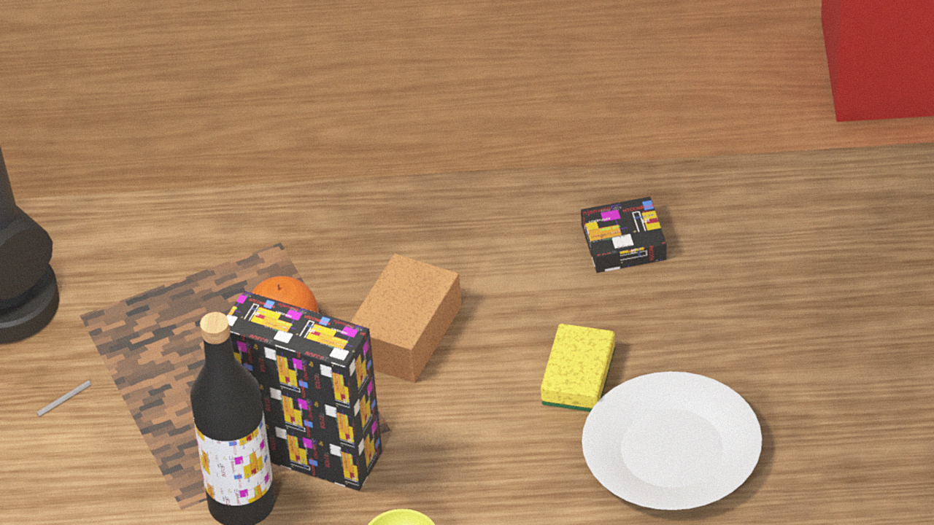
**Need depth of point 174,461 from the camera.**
4.12 m

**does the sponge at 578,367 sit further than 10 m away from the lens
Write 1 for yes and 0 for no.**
0

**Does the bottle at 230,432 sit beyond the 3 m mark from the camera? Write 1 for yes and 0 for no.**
1

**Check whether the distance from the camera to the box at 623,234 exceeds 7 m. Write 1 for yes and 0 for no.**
0

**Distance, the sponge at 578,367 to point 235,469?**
0.43 m

